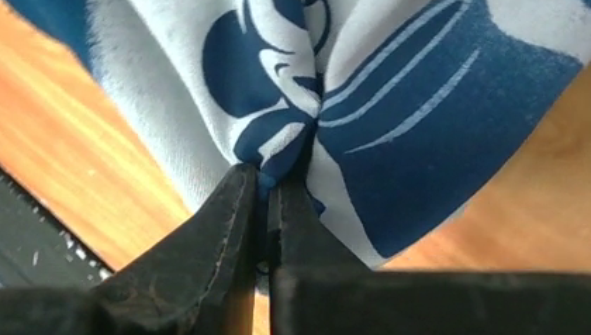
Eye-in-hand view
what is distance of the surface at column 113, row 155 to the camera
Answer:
10.0 inches
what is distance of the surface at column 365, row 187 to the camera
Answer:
5.1 inches
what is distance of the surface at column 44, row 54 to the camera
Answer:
10.0 inches
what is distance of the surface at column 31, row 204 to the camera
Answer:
11.7 inches
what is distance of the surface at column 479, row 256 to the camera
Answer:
7.4 inches
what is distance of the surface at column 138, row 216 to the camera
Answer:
10.2 inches
